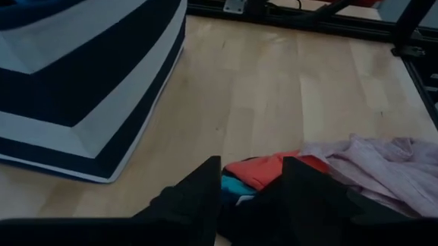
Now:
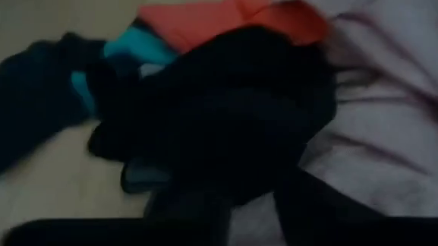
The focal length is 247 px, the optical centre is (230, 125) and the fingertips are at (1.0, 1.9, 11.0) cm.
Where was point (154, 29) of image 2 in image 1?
[239, 177]
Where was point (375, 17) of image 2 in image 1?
[350, 157]
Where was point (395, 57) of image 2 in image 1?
[366, 178]
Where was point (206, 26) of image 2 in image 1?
[268, 173]
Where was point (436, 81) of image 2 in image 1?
[390, 189]
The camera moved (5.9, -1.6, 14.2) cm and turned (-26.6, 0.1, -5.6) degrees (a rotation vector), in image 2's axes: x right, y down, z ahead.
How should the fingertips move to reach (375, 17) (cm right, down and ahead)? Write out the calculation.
Match in image 1: (350, 157)
Lens distortion: small
Without the rotation = (350, 157) rotated by (26.6, -0.1, 5.6) degrees = (356, 52)
Shift in y = 52 - 17 = 35 px
Pixels from centre = 52 - 125 = -73 px
Depth = (focal length × move down - pixels from centre × move ahead) / shift = (247 × (-1.6) - (-73) × 14.2) / 35 = (-395.2 - (-1036.6)) / 35 = 641.4 / 35 = 18.3 cm
Right of the camera ≈ 10.9 cm
Down from the camera ≈ -8.1 cm
From the fingertips = (right, down, depth) - fingertips = (10.9, -8.1, 18.3) - (1.0, 1.9, 11.0) = (9.9, -10.0, 7.3) cm
Would closing now pinch that exact spot? no
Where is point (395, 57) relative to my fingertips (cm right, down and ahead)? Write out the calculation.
Match in image 1: (366, 178)
Lens distortion: small
Without the rotation = (366, 178) rotated by (26.6, -0.1, 5.6) degrees = (365, 75)
Shift in x = 365 - 395 = -30 px
Pixels from centre = 365 - 230 = 135 px
Depth = (focal length × move right - pixels from centre × move ahead) / shift = (247 × 5.9 - 135 × 14.2) / (-30) = (1457.3 - 1917) / (-30) = -459.7 / (-30) = 15.3 cm
Right of the camera ≈ 10.4 cm
Down from the camera ≈ -4.3 cm
From the fingertips = (right, down, depth) - fingertips = (10.4, -4.3, 15.3) - (1.0, 1.9, 11.0) = (9.4, -6.2, 4.3) cm
Would closing now pinch that exact spot? no
